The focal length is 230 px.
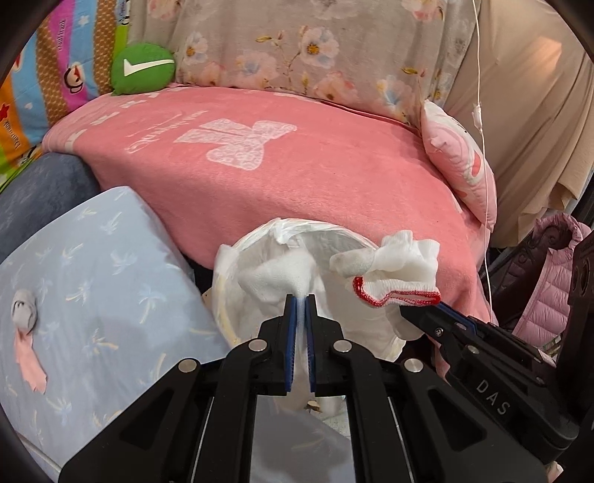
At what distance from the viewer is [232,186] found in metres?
0.353

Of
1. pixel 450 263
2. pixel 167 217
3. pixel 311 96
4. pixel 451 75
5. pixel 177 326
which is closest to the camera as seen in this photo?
pixel 177 326

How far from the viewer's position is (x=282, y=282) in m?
0.121

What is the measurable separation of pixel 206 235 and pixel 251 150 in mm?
190

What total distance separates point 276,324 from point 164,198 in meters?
0.420

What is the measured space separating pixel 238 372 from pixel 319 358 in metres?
0.029

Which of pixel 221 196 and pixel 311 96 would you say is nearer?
pixel 221 196

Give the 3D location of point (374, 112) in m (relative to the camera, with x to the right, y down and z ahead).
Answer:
(0.289, -0.525, 0.780)

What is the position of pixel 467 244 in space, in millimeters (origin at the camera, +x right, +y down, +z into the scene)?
(341, 3, 383)

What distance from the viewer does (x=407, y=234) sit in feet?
0.486

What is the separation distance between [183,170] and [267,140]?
19.7 cm

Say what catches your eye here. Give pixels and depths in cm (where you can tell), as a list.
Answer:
- pink jacket (545, 290)
- pink blanket (297, 164): 41.9 cm
- glove (398, 272): 12.6 cm
- pink pillow (460, 167): 49.0 cm
- white-lined trash bin (238, 256): 28.3 cm
- green cushion (142, 68)

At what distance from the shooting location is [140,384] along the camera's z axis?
0.514 ft

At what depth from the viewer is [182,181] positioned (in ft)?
1.179

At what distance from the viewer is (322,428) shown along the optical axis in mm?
174

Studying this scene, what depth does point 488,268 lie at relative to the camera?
752 millimetres

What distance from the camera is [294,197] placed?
35.1cm

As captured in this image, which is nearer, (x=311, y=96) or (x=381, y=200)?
(x=381, y=200)
